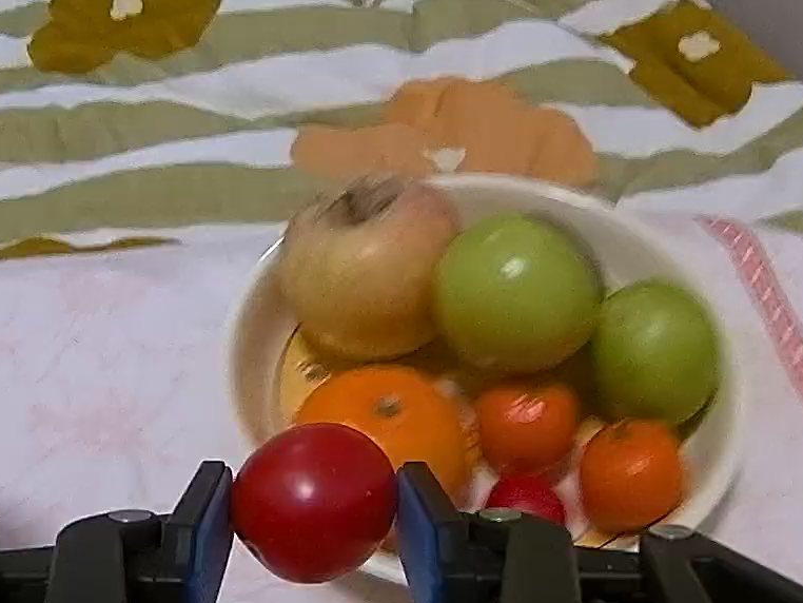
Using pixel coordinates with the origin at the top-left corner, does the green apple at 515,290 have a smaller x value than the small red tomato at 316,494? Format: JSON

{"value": "no"}

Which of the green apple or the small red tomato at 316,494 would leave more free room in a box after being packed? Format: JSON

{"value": "the small red tomato"}

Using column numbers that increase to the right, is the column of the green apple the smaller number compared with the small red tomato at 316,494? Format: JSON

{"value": "no"}

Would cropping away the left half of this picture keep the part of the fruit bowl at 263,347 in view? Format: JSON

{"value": "no"}

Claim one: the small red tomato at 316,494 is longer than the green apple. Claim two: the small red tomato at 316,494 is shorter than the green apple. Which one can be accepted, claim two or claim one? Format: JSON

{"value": "claim two"}

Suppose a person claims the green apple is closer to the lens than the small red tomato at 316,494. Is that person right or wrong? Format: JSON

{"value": "wrong"}

